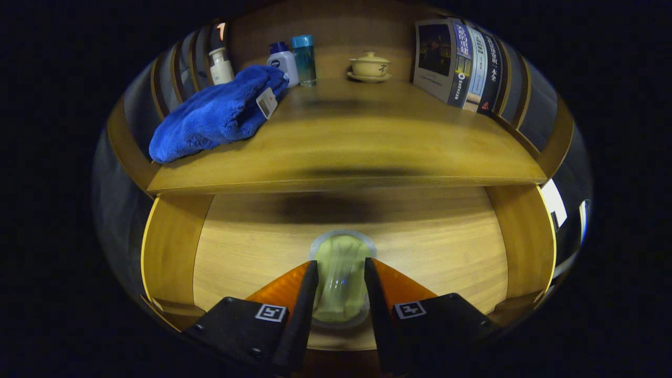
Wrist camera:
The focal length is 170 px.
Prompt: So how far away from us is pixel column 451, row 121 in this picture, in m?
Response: 0.163 metres

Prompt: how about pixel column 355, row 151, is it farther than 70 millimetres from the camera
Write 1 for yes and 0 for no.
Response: 1

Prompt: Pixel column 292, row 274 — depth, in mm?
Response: 115 millimetres

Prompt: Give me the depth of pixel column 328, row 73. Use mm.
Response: 301 millimetres

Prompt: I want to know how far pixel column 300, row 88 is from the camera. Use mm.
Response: 262 millimetres

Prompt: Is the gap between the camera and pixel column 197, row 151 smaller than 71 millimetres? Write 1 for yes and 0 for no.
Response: 0

